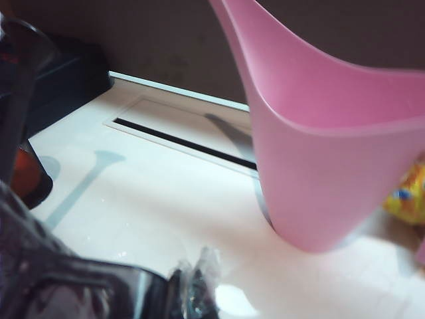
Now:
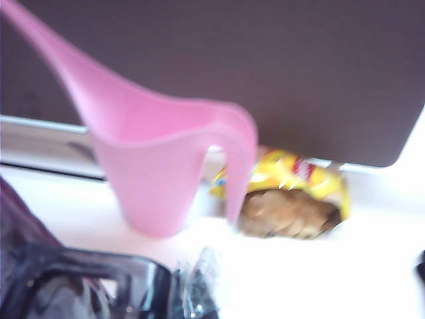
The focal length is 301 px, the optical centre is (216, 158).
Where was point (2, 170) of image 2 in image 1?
[142, 135]
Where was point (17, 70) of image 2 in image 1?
[165, 32]
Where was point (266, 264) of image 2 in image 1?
out of view
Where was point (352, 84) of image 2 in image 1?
out of view
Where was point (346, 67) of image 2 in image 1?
out of view
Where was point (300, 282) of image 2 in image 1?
out of view
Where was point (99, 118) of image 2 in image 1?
[265, 91]
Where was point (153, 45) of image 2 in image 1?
out of view
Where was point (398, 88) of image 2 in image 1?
out of view
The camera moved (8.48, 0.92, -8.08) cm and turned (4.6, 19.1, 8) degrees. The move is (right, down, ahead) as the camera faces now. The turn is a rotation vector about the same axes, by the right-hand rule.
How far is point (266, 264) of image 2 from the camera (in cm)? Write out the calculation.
In image 1: out of view, so can't triangulate
Depth ~ 42.2 cm
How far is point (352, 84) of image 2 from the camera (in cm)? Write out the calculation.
In image 1: out of view, so can't triangulate
Depth ~ 48.3 cm
